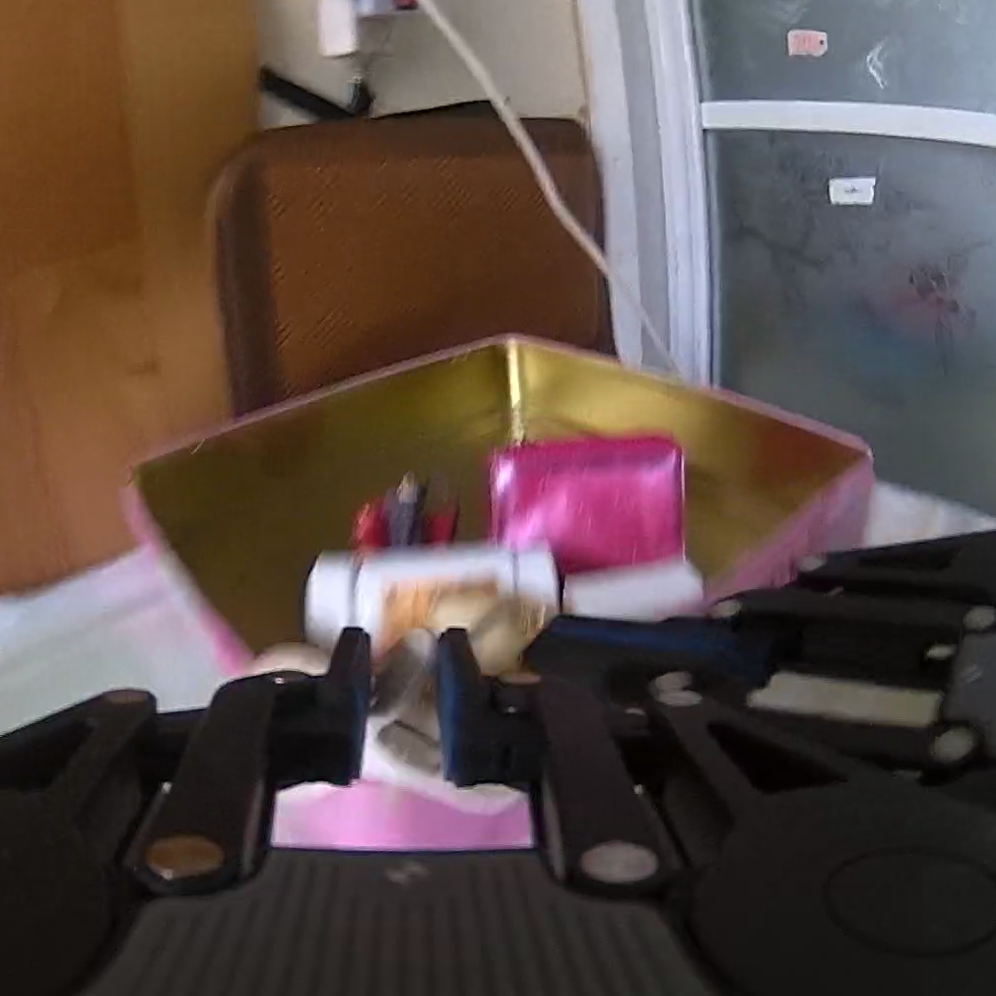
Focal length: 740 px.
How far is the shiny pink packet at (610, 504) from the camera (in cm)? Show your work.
True span: about 9.5 cm
Endpoints: (491, 508), (683, 503)
Apparent span = sqrt((683 - 491)^2 + (508 - 503)^2) = 192 px
Distance = focal length * true span / apparent span = 740 * 9.5 / 192 = 36.6 cm
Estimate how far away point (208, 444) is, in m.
0.444
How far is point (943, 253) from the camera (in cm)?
40.2
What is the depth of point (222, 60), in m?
0.393
